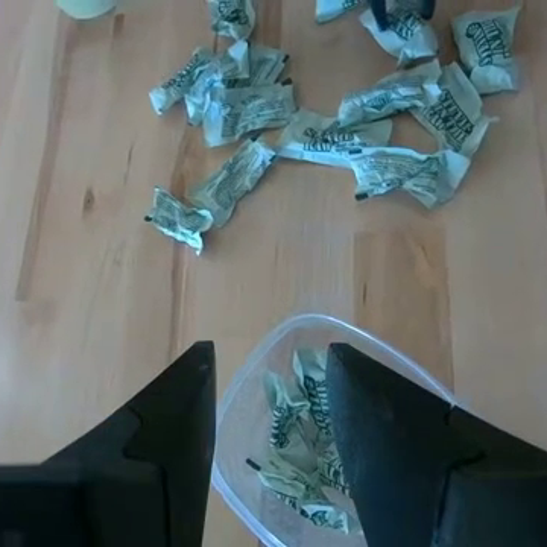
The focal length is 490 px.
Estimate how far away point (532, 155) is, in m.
0.23
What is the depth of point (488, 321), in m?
0.22
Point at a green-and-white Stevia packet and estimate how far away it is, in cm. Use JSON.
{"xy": [452, 119], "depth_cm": 24.6}
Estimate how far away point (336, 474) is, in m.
0.22
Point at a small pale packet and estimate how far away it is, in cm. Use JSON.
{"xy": [407, 90], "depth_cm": 25.0}
